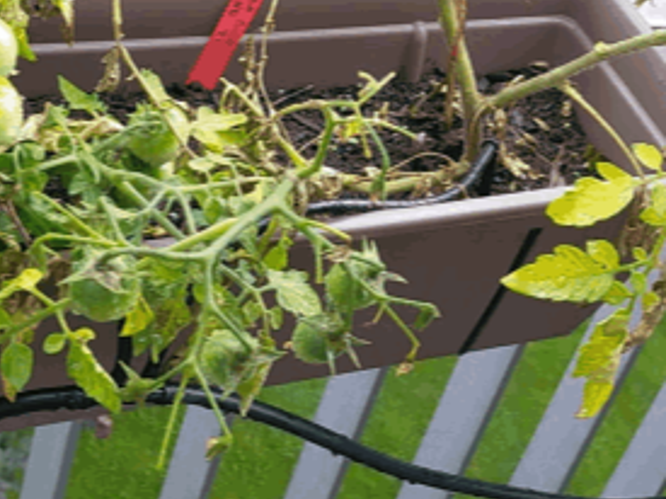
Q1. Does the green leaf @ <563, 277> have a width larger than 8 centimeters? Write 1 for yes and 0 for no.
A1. 0

